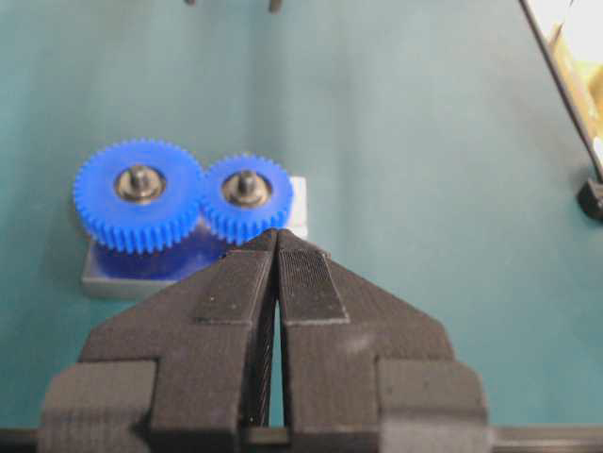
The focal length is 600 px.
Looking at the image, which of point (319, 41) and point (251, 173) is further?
point (319, 41)

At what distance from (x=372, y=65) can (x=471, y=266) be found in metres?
0.246

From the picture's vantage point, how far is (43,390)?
36.4 cm

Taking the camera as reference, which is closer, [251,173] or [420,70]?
[251,173]

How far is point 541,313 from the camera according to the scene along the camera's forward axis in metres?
0.429

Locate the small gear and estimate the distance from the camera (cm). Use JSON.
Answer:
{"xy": [247, 197], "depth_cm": 39.1}

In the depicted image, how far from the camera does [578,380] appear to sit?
0.398m

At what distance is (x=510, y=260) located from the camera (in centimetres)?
45.6

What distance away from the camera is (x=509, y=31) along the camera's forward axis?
0.658 meters

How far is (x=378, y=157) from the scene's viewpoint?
0.516m

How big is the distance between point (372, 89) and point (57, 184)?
11.72 inches

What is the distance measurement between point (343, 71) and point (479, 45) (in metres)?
0.161

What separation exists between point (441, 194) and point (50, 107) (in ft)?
1.125

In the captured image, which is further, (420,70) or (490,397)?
(420,70)

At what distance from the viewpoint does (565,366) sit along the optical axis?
403 mm

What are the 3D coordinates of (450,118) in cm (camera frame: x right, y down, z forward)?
(14.9, -9.7, 55.7)

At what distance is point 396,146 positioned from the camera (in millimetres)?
525

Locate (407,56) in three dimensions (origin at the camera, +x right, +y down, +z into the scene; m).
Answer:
(0.119, -0.170, 0.612)
